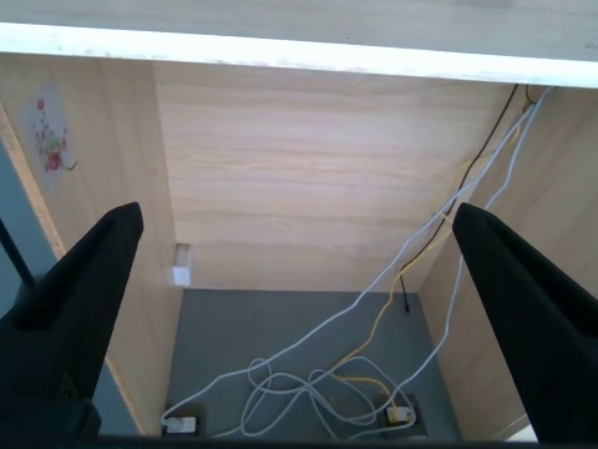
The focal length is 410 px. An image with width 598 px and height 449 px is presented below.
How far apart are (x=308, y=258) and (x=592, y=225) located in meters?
0.579

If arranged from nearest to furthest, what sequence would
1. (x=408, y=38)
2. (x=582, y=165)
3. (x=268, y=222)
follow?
(x=408, y=38), (x=582, y=165), (x=268, y=222)

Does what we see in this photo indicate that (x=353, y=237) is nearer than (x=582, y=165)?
No

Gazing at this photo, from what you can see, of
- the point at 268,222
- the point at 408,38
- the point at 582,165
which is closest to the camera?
the point at 408,38

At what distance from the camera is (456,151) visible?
87.7cm

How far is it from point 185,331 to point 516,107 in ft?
2.831

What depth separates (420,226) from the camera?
3.335 feet

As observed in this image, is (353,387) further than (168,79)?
Yes

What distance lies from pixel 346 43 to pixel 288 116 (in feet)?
1.760

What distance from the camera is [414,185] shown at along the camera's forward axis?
929 mm

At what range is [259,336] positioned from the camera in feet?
3.446

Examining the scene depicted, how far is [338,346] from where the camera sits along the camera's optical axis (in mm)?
1061

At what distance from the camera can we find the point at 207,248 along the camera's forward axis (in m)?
0.998

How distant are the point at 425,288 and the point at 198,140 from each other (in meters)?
0.719

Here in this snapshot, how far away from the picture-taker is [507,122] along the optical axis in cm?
81.7

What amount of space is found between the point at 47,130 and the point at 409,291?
3.347ft

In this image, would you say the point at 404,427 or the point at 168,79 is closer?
the point at 168,79

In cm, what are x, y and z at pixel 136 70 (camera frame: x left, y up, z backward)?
(23.4, 22.1, -59.5)

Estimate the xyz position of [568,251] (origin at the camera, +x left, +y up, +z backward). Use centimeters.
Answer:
(-43.9, -4.5, -71.6)

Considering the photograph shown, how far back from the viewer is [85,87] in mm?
412

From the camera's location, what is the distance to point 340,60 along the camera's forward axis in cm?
26.1

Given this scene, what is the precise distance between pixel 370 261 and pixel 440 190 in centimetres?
25.7

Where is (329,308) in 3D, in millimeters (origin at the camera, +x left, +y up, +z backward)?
(-81, -228, -1123)
